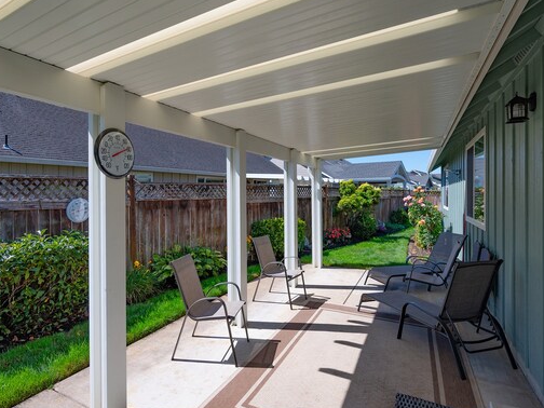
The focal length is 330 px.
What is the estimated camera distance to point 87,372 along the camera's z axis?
126 inches

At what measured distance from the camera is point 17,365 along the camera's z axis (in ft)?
10.4

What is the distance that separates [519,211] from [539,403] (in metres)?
1.57

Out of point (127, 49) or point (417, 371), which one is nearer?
point (127, 49)

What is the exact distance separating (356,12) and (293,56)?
0.70m

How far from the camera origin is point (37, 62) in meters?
2.09

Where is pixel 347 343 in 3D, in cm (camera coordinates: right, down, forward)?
(84, 157, 382)

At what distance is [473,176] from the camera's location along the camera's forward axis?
625cm

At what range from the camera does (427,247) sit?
32.8ft

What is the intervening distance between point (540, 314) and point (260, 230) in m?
6.29

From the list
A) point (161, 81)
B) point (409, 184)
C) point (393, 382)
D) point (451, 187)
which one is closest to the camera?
point (161, 81)

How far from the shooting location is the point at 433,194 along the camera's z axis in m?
17.3

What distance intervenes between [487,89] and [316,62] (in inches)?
92.4

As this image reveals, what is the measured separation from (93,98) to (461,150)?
775cm

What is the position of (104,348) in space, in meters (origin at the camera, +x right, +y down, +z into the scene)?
(-1.26, 1.08, 2.48)

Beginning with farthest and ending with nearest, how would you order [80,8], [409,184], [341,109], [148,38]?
[409,184], [341,109], [148,38], [80,8]

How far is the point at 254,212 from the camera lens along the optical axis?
881 centimetres

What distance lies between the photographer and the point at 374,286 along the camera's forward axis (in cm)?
610

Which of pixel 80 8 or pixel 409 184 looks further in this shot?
pixel 409 184

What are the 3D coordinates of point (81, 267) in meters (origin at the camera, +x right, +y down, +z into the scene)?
(-2.64, 0.87, 4.54)

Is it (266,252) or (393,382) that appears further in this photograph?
(266,252)

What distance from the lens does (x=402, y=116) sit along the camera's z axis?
422 cm

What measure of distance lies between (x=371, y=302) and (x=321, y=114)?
3038mm
